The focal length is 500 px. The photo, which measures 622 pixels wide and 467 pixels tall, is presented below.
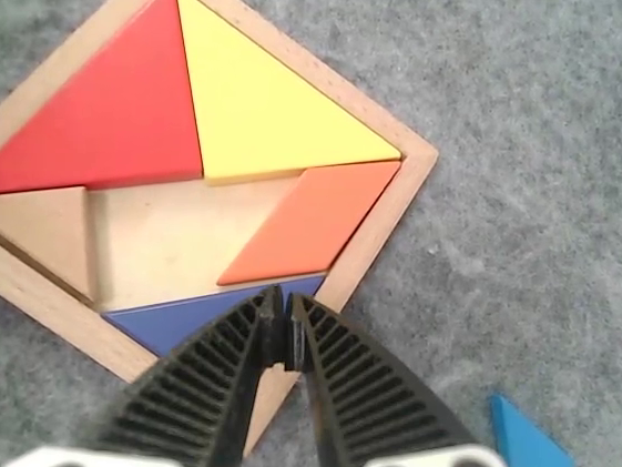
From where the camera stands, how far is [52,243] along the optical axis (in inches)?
5.81

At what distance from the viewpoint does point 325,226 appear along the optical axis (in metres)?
0.17

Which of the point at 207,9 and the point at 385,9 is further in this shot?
the point at 385,9

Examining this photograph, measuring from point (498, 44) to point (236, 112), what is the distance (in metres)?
0.12

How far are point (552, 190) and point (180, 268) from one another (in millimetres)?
147

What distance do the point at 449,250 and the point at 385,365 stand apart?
9.3 centimetres

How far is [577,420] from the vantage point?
182mm

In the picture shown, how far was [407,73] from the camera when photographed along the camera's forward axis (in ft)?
0.64

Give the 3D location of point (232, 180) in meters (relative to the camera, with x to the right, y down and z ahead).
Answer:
(-0.026, -0.018, 0.167)

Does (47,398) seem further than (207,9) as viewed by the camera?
No

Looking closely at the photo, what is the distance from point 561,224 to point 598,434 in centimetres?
7.9

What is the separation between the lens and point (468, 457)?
77mm

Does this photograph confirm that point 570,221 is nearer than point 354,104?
No

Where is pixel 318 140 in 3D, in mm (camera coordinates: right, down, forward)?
(3, -32, 171)

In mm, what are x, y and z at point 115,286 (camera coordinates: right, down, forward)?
(-60, 16, 155)

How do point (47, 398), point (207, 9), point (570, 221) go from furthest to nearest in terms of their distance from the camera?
point (570, 221) → point (207, 9) → point (47, 398)

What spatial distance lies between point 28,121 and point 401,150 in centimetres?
12.1

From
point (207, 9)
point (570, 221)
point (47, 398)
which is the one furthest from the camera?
point (570, 221)

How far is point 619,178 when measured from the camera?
0.21 metres

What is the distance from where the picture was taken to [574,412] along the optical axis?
182mm

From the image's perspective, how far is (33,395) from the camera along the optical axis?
148mm

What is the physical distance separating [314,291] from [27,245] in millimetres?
85

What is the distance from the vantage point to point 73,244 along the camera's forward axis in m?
0.15
